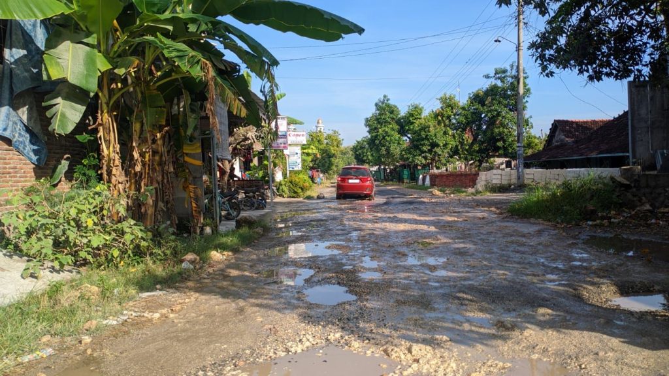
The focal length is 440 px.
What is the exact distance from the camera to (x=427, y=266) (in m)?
6.64

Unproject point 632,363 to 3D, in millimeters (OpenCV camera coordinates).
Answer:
(2204, 1301, 3234)

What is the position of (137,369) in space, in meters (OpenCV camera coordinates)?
(-1.57, 1.44, 3.48)

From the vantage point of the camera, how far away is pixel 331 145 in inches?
2277

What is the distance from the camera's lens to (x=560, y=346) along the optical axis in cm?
359

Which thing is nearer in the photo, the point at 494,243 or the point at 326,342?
the point at 326,342

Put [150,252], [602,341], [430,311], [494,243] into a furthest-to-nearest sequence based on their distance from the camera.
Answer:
1. [494,243]
2. [150,252]
3. [430,311]
4. [602,341]

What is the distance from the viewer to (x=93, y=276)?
223 inches

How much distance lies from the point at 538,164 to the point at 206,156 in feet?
84.1

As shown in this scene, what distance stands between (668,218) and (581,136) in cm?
2441

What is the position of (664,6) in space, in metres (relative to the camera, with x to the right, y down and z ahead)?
(6.17, -3.39, 8.18)

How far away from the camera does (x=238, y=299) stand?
5242 mm

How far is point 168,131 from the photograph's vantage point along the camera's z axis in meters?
8.05

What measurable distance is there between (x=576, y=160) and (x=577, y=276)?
23.8m

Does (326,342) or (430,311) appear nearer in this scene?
(326,342)

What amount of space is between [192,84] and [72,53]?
210 centimetres

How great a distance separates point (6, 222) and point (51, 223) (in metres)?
0.53

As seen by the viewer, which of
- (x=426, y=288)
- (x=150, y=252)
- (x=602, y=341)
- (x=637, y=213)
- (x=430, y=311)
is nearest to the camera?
(x=602, y=341)

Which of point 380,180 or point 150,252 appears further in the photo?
point 380,180

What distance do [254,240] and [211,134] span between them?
2557 millimetres

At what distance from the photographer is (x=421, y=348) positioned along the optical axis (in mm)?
3596

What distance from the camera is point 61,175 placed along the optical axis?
22.4ft

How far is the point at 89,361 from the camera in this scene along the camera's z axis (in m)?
3.65
